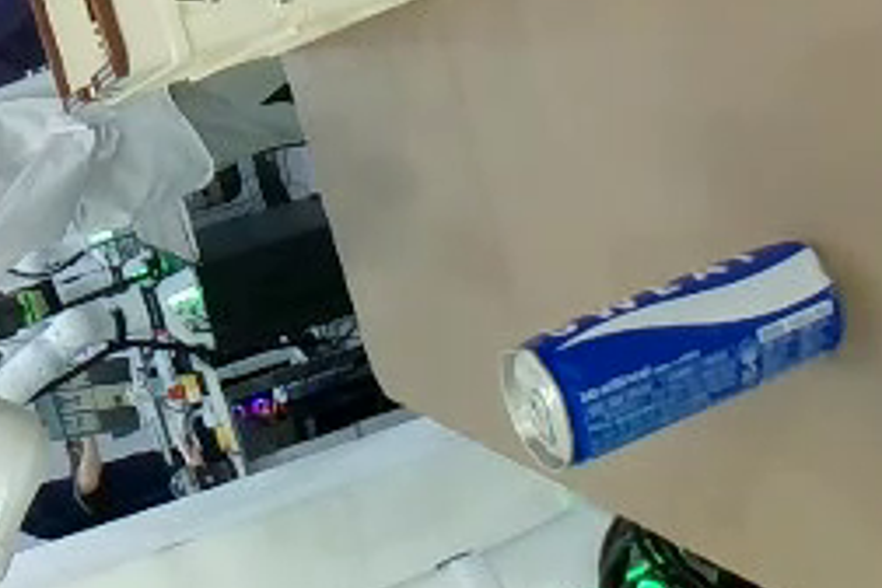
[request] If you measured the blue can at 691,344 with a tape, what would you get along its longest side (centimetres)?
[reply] 14.0 cm
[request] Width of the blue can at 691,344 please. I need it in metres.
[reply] 0.050 m
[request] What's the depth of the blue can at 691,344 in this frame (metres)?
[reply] 0.462 m
